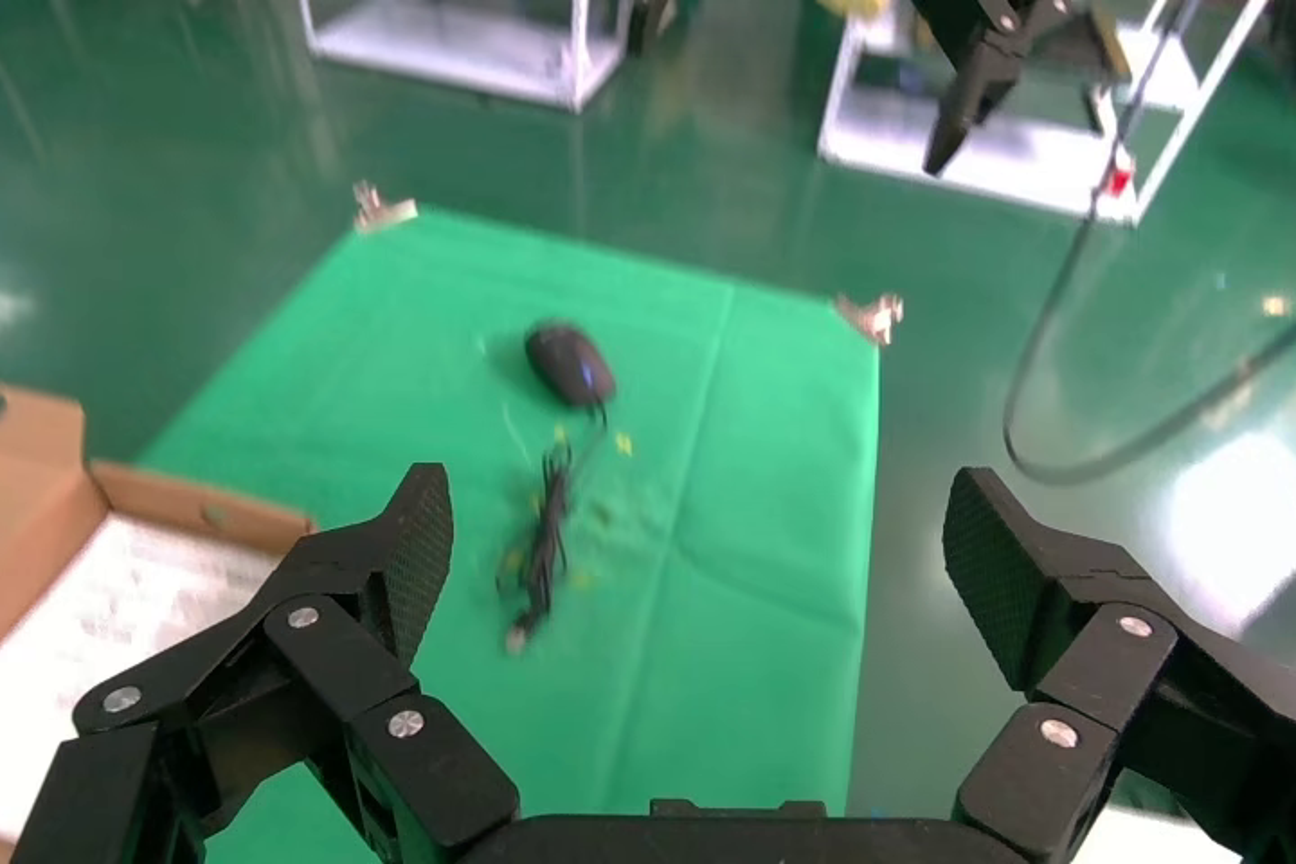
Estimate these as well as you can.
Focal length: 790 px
Q1. teleop here, will the mouse fit between the pads at 0.09 m open? Answer yes or no.
A1. yes

Q2. In this picture, how far from the camera is the box? Measure in m. Tell me briefly.
A2. The box sits 0.589 m from the camera.

Q3. Okay, and how long is the mouse? Measure in m. Tell me briefly.
A3. The longest side of the mouse is approximately 0.098 m.

Q4. Tell me the distance between the camera and the mouse. Measure in m. Tell me briefly.
A4. The scene depth at the mouse is 0.733 m.

